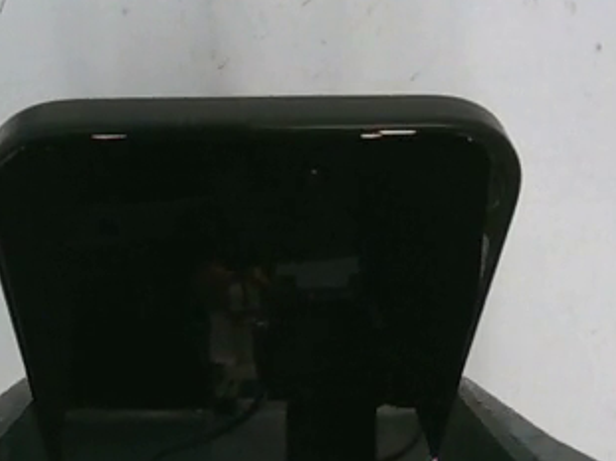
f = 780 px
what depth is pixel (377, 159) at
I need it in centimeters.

10.0 centimeters

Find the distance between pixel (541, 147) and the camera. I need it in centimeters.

26.9 centimeters

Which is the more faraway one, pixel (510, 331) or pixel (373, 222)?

pixel (510, 331)

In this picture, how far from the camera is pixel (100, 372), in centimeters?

11.9 centimeters

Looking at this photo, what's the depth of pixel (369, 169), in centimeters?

10.1 centimeters

